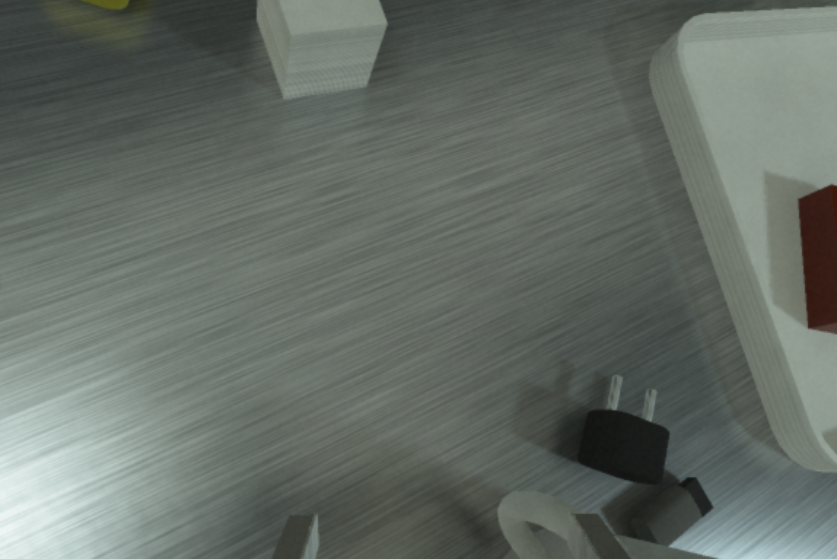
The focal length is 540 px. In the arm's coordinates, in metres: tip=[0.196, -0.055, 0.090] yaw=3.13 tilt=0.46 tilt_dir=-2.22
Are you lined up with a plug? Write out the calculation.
Plug: at (624, 441)
Where the gripper would land: (371, 498)
Gap right in the picture ≈ 0.105 m
Gap up in the picture ≈ 0.022 m
Picture right, in the arm's axes = (cos(yaw), sin(yaw)) = (cos(3.13), sin(3.13)) = (-1.000, 0.012)
Picture up, in the arm's axes = (-sin(yaw), cos(yaw)) = (-0.012, -1.000)
Move = gap right × picture right + gap up × picture up = 0.105 × (-1.000, 0.012) + 0.022 × (-0.012, -1.000) = (-0.105, -0.021) m
New position = tip + move = (0.196, -0.055) + (-0.105, -0.021) = (0.091, -0.076) m
Length of the move = √((-0.105)² + (-0.021)²) = 0.107 m
Lined up (within 0.02 m)? 0.107 ≥ 0.02, so no
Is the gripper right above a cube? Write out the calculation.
Cube: at (321, 38)
Where the gripper would land: (371, 498)
Gap right in the picture ≈ -0.028 m
Gap up in the picture ≈ 0.181 m
Picture right, in the arm's axes = (cos(yaw), sin(yaw)) = (cos(3.13), sin(3.13)) = (-1.000, 0.012)
Picture up, in the arm's axes = (-sin(yaw), cos(yaw)) = (-0.012, -1.000)
Move = gap right × picture right + gap up × picture up = -0.028 × (-1.000, 0.012) + 0.181 × (-0.012, -1.000) = (0.026, -0.181) m
New position = tip + move = (0.196, -0.055) + (0.026, -0.181) = (0.222, -0.236) m
Length of the move = √(0.026² + (-0.181)²) = 0.183 m
Lined up (within 0.02 m)? 0.183 ≥ 0.02, so no
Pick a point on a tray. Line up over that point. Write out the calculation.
Tray: at (772, 161)
Where the gripper would land: (371, 498)
Gap right in the picture ≈ 0.241 m
Gap up in the picture ≈ 0.183 m
Picture right, in the arm's axes = (cos(yaw), sin(yaw)) = (cos(3.13), sin(3.13)) = (-1.000, 0.012)
Picture up, in the arm's axes = (-sin(yaw), cos(yaw)) = (-0.012, -1.000)
Move = gap right × picture right + gap up × picture up = 0.241 × (-1.000, 0.012) + 0.183 × (-0.012, -1.000) = (-0.243, -0.180) m
New position = tip + move = (0.196, -0.055) + (-0.243, -0.180) = (-0.047, -0.235) m
Length of the move = √((-0.243)² + (-0.180)²) = 0.302 m
Lined up to begin with (within 0.02 m)? 0.302 ≥ 0.02, so no
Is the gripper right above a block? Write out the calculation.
Block: at (831, 259)
Where the gripper would land: (371, 498)
Gap right in the picture ≈ 0.252 m
Gap up in the picture ≈ 0.119 m
Picture right, in the arm's axes = (cos(yaw), sin(yaw)) = (cos(3.13), sin(3.13)) = (-1.000, 0.012)
Picture up, in the arm's axes = (-sin(yaw), cos(yaw)) = (-0.012, -1.000)
Move = gap right × picture right + gap up × picture up = 0.252 × (-1.000, 0.012) + 0.119 × (-0.012, -1.000) = (-0.253, -0.116) m
New position = tip + move = (0.196, -0.055) + (-0.253, -0.116) = (-0.057, -0.171) m
Length of the move = √((-0.253)² + (-0.116)²) = 0.278 m
Lined up (within 0.02 m)? 0.278 ≥ 0.02, so no
